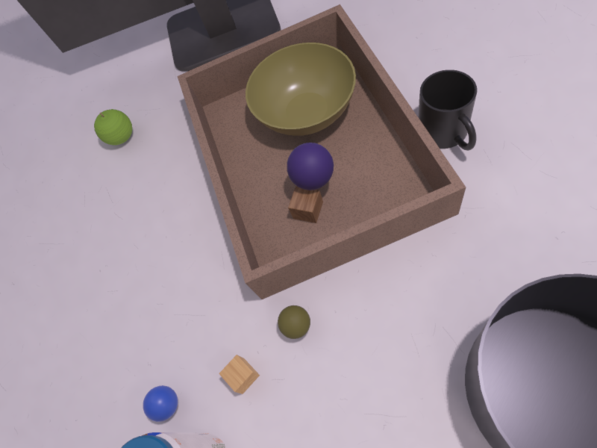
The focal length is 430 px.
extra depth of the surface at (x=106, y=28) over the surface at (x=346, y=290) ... 219 mm.
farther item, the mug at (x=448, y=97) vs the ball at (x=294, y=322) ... The mug.
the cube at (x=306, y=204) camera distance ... 614 mm.
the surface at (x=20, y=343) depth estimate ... 656 mm.
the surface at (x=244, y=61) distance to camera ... 740 mm.
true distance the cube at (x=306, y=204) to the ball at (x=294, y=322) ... 167 mm.
